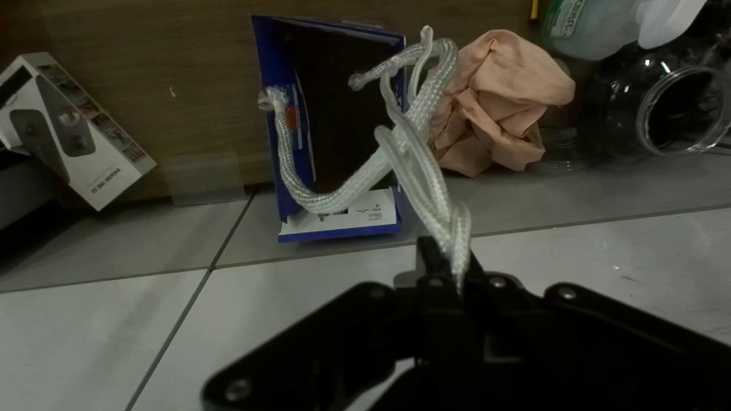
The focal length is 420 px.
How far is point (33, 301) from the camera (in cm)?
53.4
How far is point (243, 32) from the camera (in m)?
0.658
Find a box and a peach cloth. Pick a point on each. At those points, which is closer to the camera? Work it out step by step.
Box: pixel (57, 127), depth ≈ 65.2 cm
Peach cloth: pixel (511, 81), depth ≈ 58.6 cm
Comparison: 58.6 < 65.2
Answer: peach cloth
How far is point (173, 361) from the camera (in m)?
0.400
